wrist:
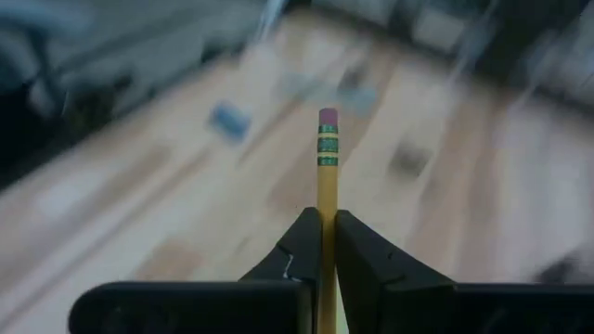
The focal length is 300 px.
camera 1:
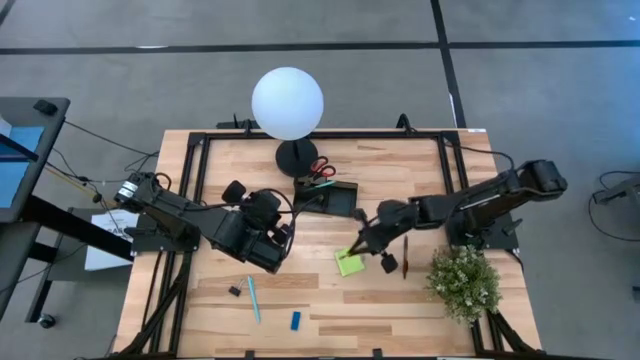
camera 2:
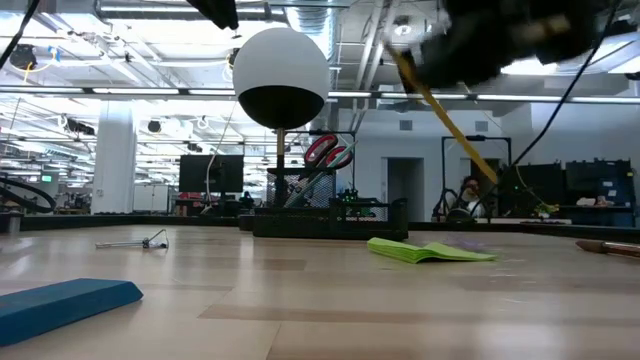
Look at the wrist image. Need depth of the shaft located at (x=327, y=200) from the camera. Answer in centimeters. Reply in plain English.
That's 10 centimetres.
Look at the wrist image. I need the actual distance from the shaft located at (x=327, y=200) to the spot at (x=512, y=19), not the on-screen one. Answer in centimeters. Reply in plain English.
approx 52 centimetres
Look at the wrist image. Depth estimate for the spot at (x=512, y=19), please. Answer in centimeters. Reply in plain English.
It's roughly 45 centimetres from the lens.
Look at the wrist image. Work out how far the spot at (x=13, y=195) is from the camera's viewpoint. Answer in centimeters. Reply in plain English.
Around 26 centimetres.
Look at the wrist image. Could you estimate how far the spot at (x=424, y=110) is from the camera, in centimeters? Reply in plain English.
Roughly 42 centimetres.
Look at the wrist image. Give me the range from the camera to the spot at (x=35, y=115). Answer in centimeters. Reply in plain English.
About 30 centimetres from the camera.
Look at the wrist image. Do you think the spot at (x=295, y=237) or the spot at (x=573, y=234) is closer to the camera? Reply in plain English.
The spot at (x=295, y=237) is closer to the camera.
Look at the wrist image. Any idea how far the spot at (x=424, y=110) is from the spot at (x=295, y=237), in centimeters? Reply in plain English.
Just about 40 centimetres.
